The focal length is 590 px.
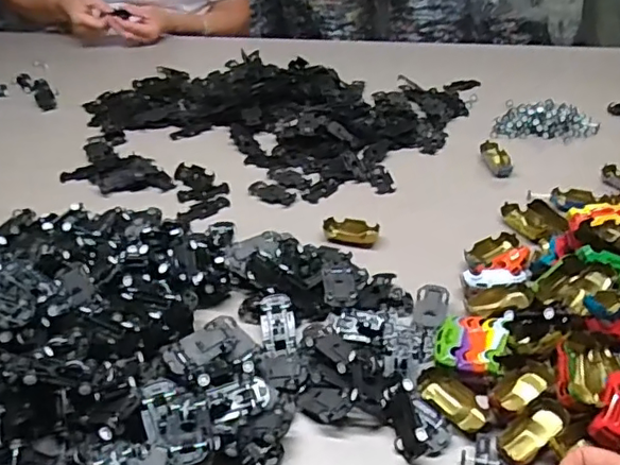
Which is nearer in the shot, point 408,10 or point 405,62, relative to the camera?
point 405,62

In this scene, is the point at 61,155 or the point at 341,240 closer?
the point at 341,240

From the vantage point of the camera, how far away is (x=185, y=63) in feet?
3.64

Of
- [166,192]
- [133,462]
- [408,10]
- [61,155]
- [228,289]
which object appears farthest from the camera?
[408,10]

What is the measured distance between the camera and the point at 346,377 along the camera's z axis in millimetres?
498

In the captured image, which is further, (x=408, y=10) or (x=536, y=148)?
(x=408, y=10)

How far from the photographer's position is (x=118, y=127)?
3.041ft

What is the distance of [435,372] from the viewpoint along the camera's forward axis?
1.656 ft

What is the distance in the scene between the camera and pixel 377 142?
832mm

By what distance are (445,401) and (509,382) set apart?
5.7 cm

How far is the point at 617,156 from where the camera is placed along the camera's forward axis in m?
0.76

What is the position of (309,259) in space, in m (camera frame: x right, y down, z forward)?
(0.000, 0.028, 0.617)

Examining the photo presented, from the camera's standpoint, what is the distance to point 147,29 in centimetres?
121.3

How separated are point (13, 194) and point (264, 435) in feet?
1.75

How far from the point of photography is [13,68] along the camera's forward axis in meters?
1.16

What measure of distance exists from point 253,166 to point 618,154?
48.7 cm

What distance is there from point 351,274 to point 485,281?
13.3 cm

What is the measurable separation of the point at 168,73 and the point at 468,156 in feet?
1.89

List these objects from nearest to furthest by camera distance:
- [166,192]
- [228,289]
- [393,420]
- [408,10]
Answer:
1. [393,420]
2. [228,289]
3. [166,192]
4. [408,10]

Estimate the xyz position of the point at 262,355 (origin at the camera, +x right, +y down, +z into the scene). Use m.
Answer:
(-0.043, 0.112, 0.548)

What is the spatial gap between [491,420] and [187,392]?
9.58 inches

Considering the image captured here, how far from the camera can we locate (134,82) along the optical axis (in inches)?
41.71

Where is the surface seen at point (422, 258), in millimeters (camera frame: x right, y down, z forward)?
(122, 28, 641)
